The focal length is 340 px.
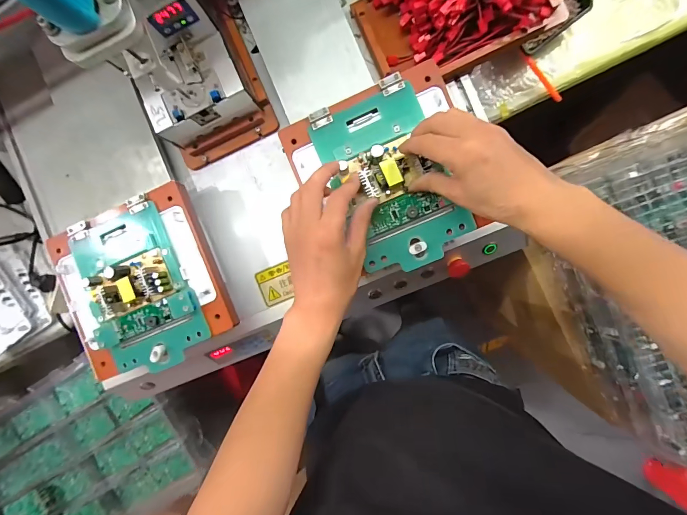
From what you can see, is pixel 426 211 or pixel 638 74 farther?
pixel 638 74

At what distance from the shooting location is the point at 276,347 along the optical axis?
34.4 cm

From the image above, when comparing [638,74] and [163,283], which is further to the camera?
[638,74]

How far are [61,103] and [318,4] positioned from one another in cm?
36.7

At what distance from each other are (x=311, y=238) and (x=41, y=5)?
0.24 metres

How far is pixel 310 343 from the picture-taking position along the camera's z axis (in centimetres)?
33.1

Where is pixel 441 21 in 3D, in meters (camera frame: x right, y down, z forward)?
(0.111, -0.268, 0.386)

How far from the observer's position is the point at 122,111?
438 mm

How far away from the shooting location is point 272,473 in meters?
0.31

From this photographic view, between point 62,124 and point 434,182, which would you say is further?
point 62,124

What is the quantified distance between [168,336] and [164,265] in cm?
8.8

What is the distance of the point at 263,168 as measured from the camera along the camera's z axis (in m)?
0.47

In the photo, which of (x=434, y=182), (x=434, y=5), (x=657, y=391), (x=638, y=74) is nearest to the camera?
(x=434, y=182)

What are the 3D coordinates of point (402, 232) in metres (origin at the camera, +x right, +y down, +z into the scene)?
(0.067, -0.029, 0.391)

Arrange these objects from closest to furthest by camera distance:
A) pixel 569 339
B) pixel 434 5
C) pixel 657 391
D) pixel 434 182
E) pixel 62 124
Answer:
pixel 434 182, pixel 434 5, pixel 657 391, pixel 62 124, pixel 569 339

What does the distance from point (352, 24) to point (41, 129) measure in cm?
45.5

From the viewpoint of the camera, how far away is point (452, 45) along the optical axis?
418 millimetres

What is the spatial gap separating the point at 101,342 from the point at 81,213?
8.21 inches

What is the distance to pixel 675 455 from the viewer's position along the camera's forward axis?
0.42 meters

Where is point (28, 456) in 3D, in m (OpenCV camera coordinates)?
(-0.711, 0.451, 0.772)

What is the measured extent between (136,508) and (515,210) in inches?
38.04

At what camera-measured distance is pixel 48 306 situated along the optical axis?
2.126 feet

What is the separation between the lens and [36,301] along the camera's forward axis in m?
0.65
